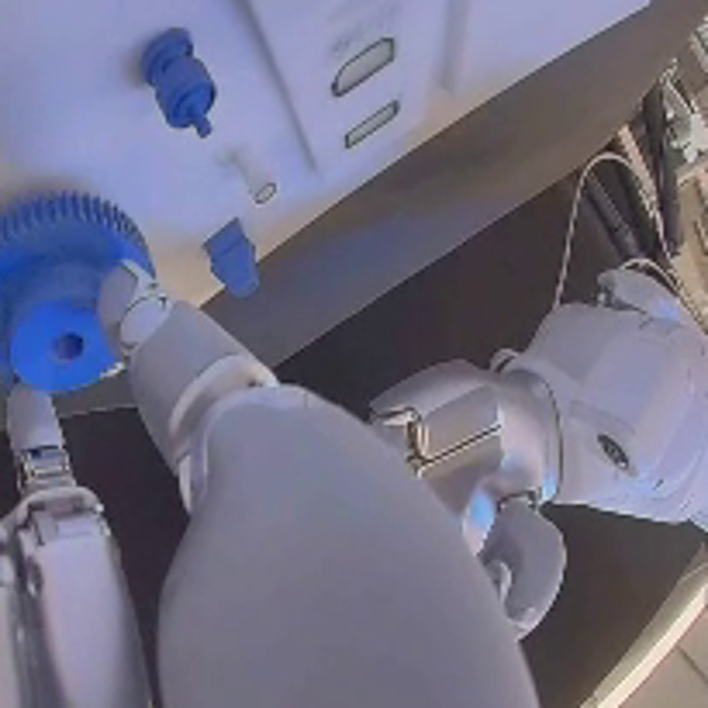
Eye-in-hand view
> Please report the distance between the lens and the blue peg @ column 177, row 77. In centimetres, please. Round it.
10 cm.
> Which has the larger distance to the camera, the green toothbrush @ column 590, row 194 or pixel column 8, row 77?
Not in this picture.
